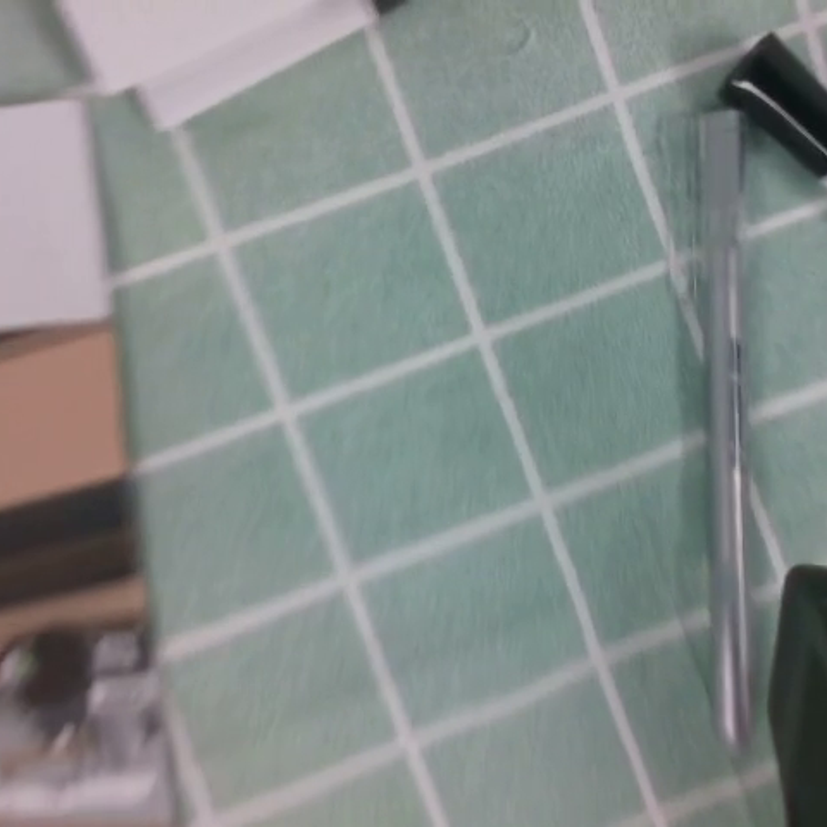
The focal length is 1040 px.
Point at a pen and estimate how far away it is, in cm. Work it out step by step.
Pixel: (721, 130)
Opposite edges: (720, 112), (731, 748)
Size in pixels = √((731 − 720)² + (748 − 112)²) = 636 px
Actual size ≈ 14.2 cm
Distance = focal length × actual size / size in pixels = 1040 × 14.2 / 636 = 23.2 cm
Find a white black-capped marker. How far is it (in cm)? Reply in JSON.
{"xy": [771, 85], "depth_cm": 22.2}
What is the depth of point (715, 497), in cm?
23.5
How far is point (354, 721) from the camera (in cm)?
23.1
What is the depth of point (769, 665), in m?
0.237
